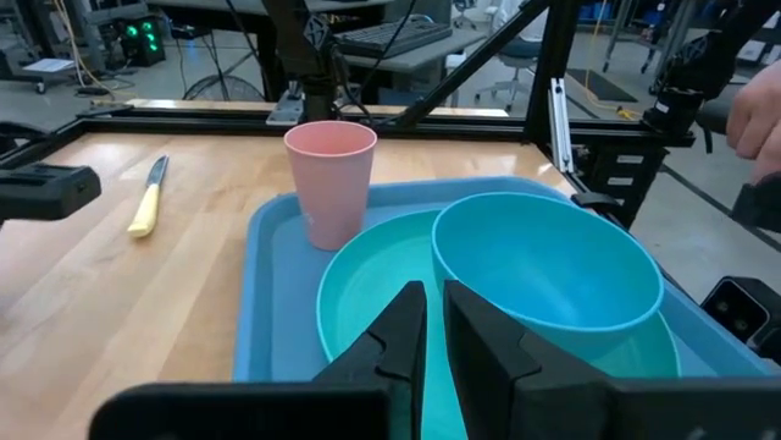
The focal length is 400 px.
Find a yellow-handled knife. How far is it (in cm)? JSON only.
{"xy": [144, 219], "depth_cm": 40.6}
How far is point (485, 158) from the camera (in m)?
0.605
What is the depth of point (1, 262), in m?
0.354
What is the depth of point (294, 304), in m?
0.326
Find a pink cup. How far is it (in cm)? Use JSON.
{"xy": [330, 144], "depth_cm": 38.1}
